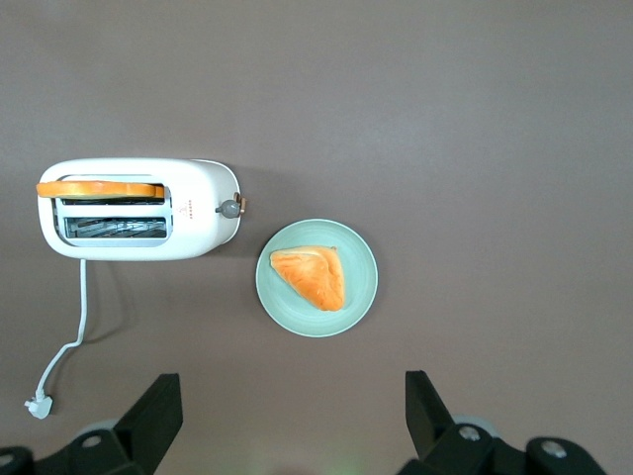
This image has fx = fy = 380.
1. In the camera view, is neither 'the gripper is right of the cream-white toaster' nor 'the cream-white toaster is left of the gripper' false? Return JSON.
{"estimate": "yes"}
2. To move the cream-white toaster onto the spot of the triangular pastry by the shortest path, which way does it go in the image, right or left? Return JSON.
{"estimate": "right"}
